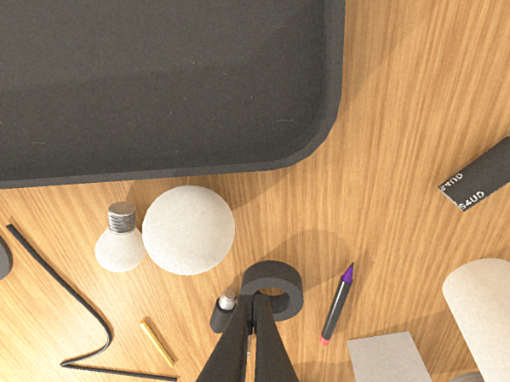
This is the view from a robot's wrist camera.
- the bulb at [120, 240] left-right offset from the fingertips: Left: 0.095 m.
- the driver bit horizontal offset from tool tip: Left: 0.109 m.
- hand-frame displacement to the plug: Left: 0.030 m, down: 0.084 m, forward: 0.057 m.
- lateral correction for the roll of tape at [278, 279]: Right.
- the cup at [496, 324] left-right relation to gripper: Right.
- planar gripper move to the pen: Right: 0.067 m, down: 0.078 m.
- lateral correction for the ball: Left.
